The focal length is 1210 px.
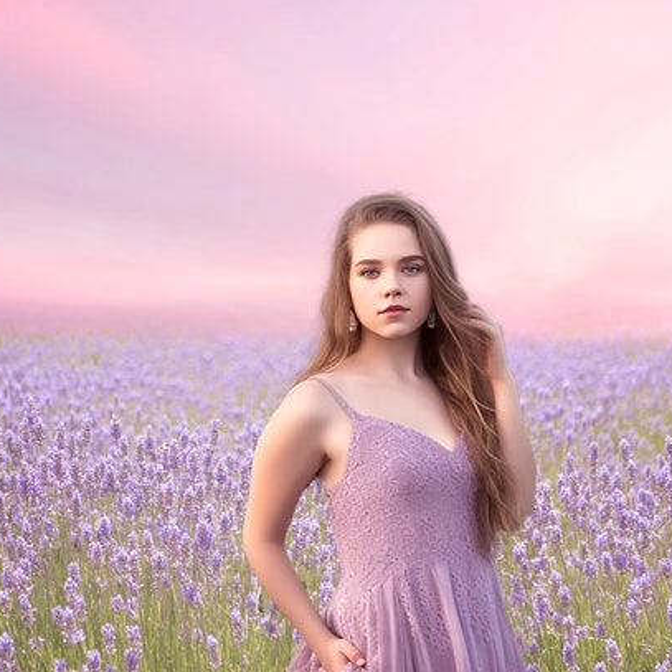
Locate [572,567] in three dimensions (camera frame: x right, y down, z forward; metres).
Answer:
(0.82, 0.81, 4.16)

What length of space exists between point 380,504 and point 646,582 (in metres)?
1.49

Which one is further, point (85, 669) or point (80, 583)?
point (80, 583)

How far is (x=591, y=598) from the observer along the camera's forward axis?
3.94 m

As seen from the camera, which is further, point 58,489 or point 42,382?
point 42,382

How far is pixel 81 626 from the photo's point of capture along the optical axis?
3.86 meters

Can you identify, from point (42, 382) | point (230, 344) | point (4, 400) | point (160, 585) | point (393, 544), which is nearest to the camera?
point (393, 544)

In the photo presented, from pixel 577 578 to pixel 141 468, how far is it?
1719 mm

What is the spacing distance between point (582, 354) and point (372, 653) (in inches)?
355

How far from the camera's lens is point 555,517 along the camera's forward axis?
4225mm

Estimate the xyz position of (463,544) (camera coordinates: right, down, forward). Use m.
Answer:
(0.27, 0.45, 2.58)

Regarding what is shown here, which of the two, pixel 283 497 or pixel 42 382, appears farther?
pixel 42 382

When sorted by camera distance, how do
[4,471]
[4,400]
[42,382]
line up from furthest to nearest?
[42,382] > [4,400] > [4,471]

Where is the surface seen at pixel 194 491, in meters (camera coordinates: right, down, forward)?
(-0.51, 0.55, 4.30)

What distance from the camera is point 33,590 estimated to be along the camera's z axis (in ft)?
13.5

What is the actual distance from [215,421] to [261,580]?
2.37 m

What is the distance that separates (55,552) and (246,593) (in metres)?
0.80

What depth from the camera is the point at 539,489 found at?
476 cm

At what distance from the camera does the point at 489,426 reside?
2731 millimetres

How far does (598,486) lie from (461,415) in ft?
7.41

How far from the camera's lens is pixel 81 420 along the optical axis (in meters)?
5.80

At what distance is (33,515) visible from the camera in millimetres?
4413

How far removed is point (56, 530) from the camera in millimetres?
4417
